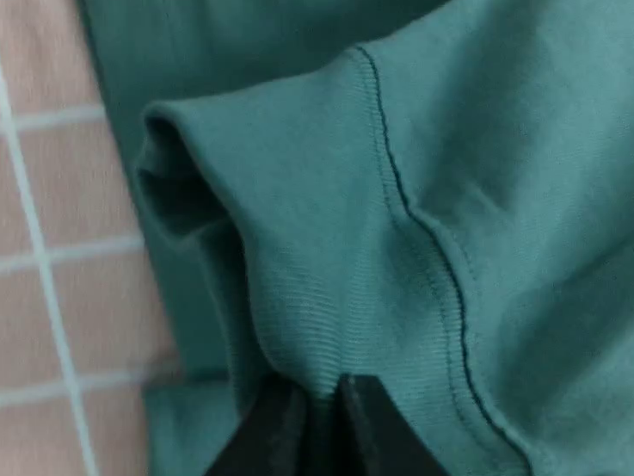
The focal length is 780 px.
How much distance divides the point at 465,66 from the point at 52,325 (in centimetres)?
12.7

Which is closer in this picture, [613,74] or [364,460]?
[364,460]

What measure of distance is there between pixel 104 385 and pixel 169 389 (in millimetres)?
18

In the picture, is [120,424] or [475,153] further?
[120,424]

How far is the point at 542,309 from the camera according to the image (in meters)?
0.178

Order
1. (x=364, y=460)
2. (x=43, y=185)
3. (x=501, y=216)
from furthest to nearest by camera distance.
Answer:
1. (x=43, y=185)
2. (x=501, y=216)
3. (x=364, y=460)

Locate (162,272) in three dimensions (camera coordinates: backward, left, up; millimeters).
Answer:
(-211, 42, -9)

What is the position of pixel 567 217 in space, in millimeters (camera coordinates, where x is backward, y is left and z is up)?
(-184, -59, 5)

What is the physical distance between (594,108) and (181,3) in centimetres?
11.2

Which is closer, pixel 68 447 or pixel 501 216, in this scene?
pixel 501 216

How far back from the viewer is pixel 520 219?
0.178 meters

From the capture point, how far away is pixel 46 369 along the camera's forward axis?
0.687ft

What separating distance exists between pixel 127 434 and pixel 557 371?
0.116 m

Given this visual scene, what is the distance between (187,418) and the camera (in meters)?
0.213

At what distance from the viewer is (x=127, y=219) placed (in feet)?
0.690

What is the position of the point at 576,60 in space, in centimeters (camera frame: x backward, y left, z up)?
(-18.9, -6.3, 4.3)

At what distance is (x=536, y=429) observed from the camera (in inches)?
6.45

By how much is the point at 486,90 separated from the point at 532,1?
2.7 centimetres

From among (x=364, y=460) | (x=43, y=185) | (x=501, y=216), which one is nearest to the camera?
(x=364, y=460)

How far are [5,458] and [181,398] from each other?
0.163 ft

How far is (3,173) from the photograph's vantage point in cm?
20.6

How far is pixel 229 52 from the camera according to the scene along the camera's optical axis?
0.708 feet

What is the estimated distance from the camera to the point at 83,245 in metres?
0.209
